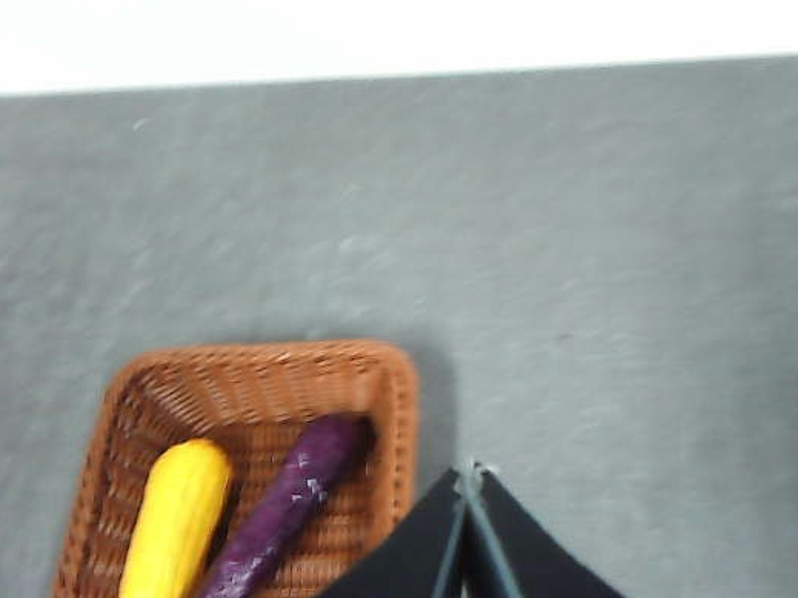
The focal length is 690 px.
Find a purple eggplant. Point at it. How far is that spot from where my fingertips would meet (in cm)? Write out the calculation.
Where the fingertips would meet: pixel (474, 483), depth ~ 13.4 cm
Purple eggplant: pixel (286, 511), depth ~ 39.8 cm
Forward = object depth - fingertip depth = 39.8 - 13.4 = 26.4 cm
Right of the fingertips ~ -10.8 cm
Down from the fingertips ~ 6.7 cm
Total distance = sqrt(forward**2 + right**2 + down**2) = sqrt(26.4**2 + (-10.8)**2 + 6.7**2) = 29.3 cm
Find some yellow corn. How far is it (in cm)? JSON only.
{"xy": [176, 524], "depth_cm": 39.9}
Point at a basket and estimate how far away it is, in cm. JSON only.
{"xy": [394, 406], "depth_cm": 42.9}
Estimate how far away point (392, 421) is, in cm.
42.6
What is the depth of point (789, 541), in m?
0.43
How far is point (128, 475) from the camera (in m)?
0.42
